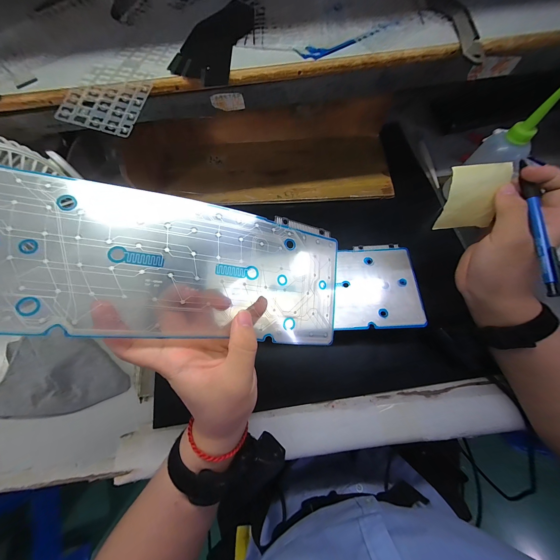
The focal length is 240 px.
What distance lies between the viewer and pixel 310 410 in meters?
0.301

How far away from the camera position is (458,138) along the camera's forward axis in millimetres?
432

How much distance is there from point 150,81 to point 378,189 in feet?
1.142

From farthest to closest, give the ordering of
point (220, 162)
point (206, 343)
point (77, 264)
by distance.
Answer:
point (220, 162) → point (206, 343) → point (77, 264)

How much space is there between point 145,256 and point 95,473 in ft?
0.998

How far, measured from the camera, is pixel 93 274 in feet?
0.534

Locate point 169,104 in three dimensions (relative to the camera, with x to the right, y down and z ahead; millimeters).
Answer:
(-118, -188, 256)

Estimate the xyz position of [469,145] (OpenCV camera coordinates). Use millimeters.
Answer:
(323, -230, 407)

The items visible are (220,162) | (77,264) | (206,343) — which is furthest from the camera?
(220,162)

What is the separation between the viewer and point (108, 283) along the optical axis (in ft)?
0.540

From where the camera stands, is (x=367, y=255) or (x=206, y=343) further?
(x=367, y=255)

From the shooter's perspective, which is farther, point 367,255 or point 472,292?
point 367,255

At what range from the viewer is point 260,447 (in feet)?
0.837

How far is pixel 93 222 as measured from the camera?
169 millimetres

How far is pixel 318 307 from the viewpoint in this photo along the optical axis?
23.2 centimetres

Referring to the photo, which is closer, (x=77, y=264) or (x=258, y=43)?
(x=77, y=264)

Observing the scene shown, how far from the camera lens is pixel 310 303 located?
228mm

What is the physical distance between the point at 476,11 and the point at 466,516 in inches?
27.94

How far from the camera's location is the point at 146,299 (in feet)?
0.563

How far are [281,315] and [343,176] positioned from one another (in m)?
0.332

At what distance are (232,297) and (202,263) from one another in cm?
3.6

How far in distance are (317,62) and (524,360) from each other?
0.372 meters

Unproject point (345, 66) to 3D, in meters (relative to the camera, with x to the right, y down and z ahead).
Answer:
(0.066, -0.216, 0.242)
